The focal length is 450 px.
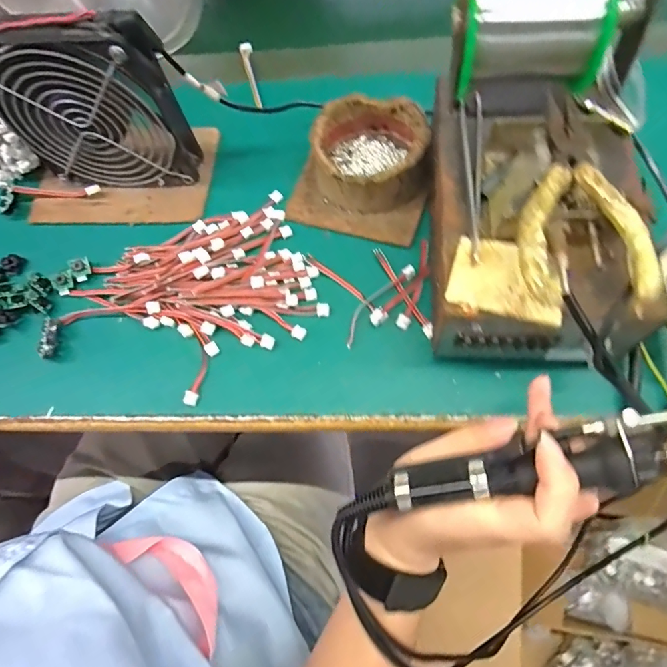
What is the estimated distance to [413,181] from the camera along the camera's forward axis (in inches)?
12.78

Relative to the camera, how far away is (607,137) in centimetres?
25.8

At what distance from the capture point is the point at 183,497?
42.6 centimetres

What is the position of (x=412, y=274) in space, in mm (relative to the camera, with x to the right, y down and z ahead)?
(55, -41, 316)

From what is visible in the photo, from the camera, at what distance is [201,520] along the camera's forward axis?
16.22 inches

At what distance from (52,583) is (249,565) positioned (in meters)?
0.17

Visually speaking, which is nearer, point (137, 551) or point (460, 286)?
point (460, 286)

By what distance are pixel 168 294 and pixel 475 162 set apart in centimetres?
21.8

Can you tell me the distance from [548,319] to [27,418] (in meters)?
0.33

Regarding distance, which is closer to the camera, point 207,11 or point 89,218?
point 89,218

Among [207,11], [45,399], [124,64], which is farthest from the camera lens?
[207,11]

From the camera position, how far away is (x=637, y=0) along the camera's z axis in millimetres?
240

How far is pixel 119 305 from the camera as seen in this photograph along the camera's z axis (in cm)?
32.9

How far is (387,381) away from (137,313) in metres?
0.18

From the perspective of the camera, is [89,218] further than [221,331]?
Yes

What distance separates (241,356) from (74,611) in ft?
0.56

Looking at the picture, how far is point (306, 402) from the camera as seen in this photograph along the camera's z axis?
29.8 cm

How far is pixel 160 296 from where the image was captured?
322 mm

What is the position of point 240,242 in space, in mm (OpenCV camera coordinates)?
(-69, -67, 336)

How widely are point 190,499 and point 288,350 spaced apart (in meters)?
0.21

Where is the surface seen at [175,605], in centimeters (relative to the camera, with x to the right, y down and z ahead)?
(-11.6, 19.8, 33.2)

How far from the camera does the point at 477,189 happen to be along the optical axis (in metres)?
0.25

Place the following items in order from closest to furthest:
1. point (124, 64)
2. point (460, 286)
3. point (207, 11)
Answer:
point (460, 286), point (124, 64), point (207, 11)
